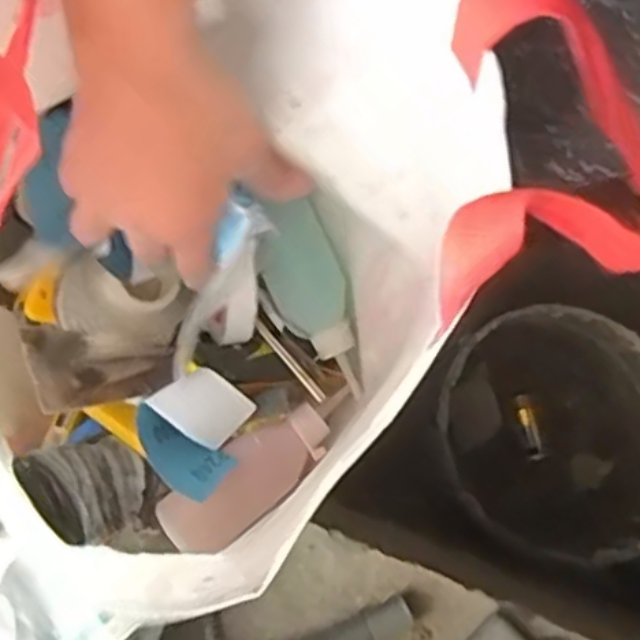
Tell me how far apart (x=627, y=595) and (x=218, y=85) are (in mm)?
934

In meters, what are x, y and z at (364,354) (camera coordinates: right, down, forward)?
(0.027, 0.020, 0.502)

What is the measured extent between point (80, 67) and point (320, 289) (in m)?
0.202

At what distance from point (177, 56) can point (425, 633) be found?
1.497 ft

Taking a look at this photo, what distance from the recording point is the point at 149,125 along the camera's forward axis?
0.380 meters

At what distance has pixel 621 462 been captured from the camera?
3.902 ft

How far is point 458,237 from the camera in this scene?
0.227 m

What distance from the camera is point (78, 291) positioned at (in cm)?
48.5

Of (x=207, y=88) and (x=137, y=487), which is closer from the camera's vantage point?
(x=207, y=88)

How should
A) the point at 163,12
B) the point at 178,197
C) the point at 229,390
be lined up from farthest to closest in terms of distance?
the point at 229,390
the point at 178,197
the point at 163,12

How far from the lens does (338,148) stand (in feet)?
1.392

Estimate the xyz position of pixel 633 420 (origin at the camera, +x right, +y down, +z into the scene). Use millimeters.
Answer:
(458, 143, 1223)

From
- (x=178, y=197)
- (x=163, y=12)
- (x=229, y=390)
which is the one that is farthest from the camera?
(x=229, y=390)

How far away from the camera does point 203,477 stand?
46.6 centimetres

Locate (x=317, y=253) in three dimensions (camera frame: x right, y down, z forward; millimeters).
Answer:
(-1, -41, 496)

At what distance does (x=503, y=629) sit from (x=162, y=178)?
1.401 feet

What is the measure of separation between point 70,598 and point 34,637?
3.0cm

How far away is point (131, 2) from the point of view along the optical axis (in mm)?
346

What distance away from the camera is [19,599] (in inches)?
20.35

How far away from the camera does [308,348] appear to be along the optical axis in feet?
1.689

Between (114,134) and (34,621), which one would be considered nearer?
(114,134)

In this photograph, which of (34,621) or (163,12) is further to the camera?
(34,621)

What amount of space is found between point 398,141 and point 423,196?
31mm
